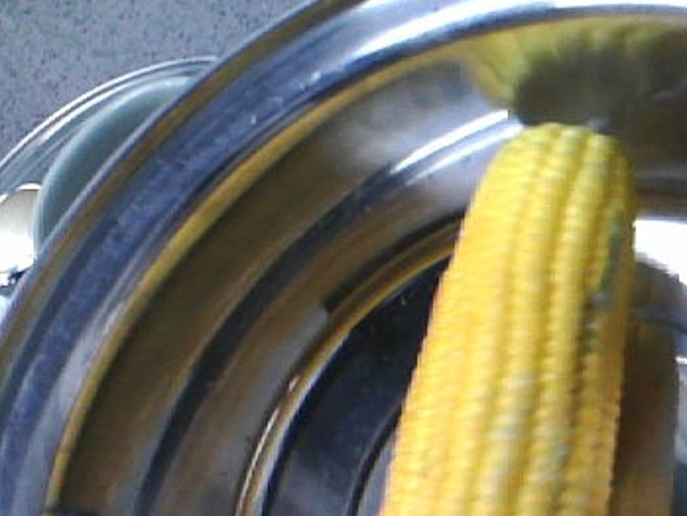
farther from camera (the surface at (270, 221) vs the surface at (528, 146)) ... The surface at (270, 221).
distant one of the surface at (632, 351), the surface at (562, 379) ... The surface at (632, 351).
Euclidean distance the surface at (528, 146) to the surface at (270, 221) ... 7 cm.
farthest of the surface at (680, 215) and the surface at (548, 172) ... The surface at (680, 215).
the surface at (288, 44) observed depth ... 22 cm.
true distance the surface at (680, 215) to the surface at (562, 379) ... 9 cm.
